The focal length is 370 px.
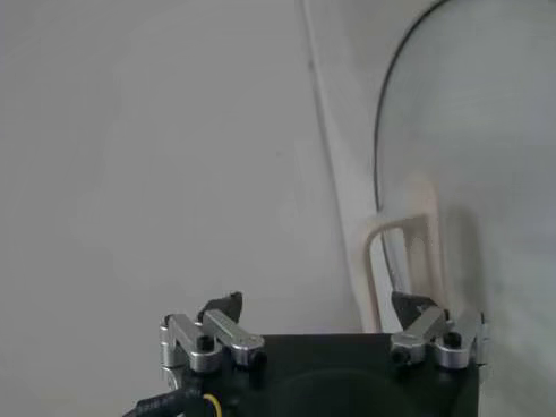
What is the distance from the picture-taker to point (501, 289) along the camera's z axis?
193 mm

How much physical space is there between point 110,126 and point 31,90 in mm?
97

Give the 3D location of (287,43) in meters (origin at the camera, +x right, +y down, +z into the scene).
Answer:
(0.013, -0.218, 0.493)

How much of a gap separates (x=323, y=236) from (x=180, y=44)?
0.321m

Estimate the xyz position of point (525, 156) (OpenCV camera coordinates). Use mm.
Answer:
(109, -23, 157)

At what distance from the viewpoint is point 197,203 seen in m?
0.519

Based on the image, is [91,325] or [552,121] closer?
[552,121]

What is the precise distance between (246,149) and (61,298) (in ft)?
1.069

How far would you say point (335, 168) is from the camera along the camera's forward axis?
19.96 inches

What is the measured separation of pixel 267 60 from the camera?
494mm

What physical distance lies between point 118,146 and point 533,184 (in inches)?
18.40

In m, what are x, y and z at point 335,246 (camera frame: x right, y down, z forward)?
(0.088, 0.057, 0.556)

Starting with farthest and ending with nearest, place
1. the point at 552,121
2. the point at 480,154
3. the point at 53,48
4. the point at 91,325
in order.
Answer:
the point at 91,325 > the point at 53,48 > the point at 480,154 > the point at 552,121

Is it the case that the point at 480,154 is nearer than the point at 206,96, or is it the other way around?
the point at 480,154

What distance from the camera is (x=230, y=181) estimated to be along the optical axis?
51.9 centimetres

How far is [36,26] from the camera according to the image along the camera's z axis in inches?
17.90

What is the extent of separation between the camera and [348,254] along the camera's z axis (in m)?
0.546

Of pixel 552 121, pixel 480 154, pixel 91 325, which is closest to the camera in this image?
pixel 552 121

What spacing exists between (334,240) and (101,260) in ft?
1.077

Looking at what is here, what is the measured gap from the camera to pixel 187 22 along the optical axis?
0.473m

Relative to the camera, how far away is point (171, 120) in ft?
1.619

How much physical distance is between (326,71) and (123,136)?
27.1cm

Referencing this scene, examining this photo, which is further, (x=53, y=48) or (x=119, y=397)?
(x=119, y=397)
